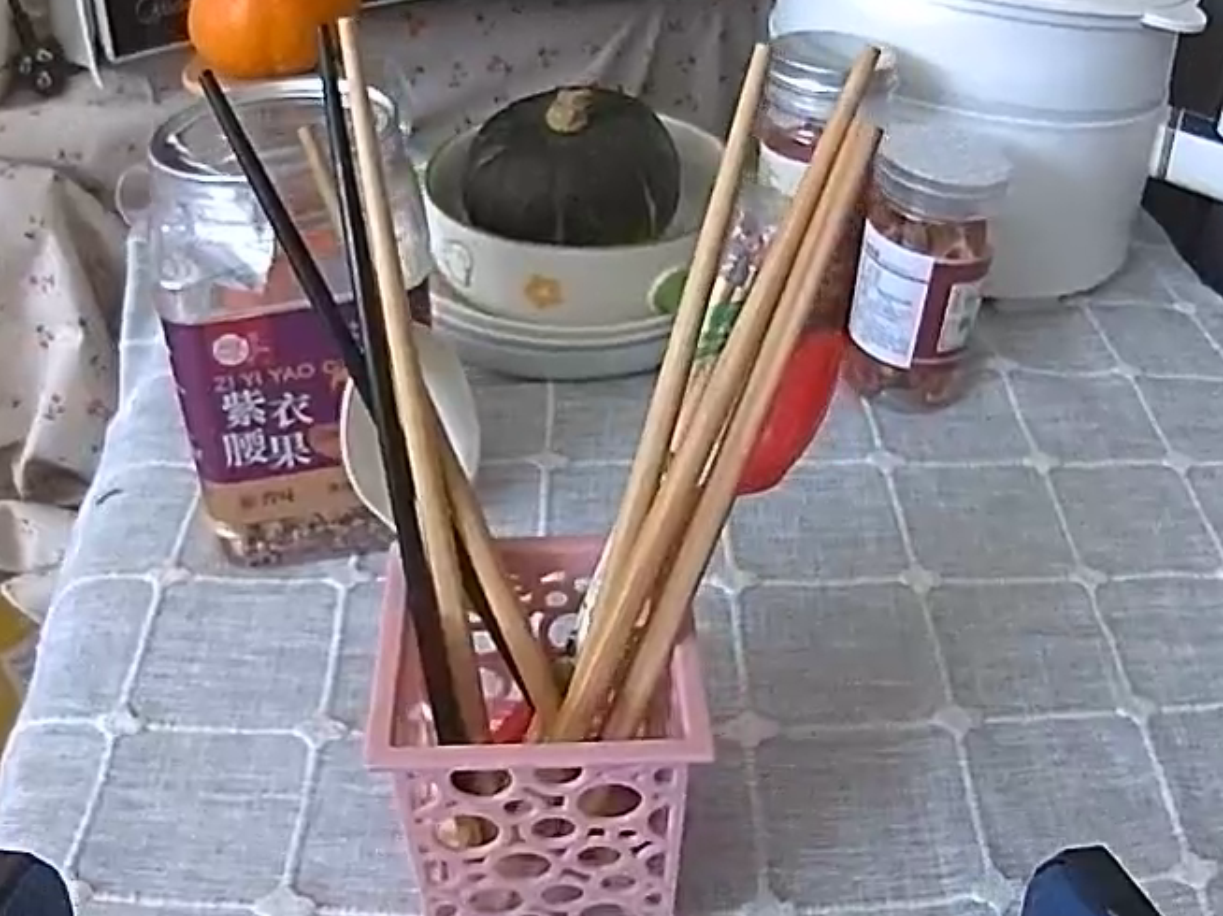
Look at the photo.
What's the spatial distance between the white pot seen at <1038, 32> and the pink holder seen at <541, 851> (mm)? Number only. Answer: 422
Judging by the image, how wide do you think the green squash seen at <571, 167> is (mm)? Number only. Answer: 100
Which is the closer of the two, the white pot seen at <1038, 32> or the pink holder seen at <541, 851>? Answer: pink holder
